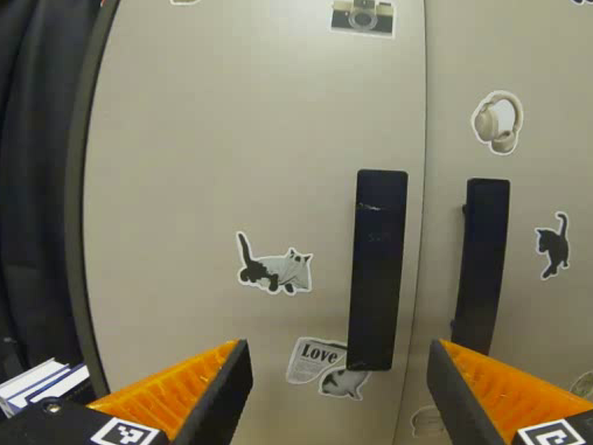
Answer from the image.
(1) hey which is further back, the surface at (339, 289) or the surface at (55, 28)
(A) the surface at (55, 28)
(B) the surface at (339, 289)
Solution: A
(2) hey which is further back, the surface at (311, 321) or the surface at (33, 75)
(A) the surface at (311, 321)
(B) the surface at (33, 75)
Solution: B
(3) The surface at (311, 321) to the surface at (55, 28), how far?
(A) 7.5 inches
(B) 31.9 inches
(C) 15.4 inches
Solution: B
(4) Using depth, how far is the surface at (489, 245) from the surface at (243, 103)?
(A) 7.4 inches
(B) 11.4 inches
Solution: A
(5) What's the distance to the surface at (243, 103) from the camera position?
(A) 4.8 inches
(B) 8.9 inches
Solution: B
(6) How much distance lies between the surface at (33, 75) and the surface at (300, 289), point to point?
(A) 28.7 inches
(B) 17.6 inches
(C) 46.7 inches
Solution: A
